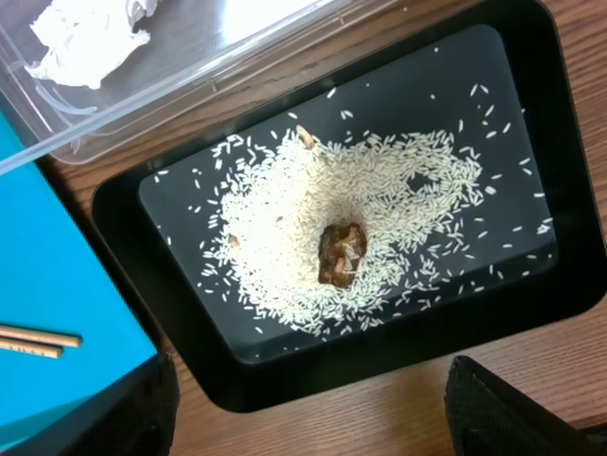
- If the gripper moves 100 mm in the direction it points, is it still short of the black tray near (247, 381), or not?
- yes
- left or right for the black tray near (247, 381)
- left
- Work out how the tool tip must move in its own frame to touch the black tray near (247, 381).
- left: 50 mm; down: 170 mm; forward: 166 mm
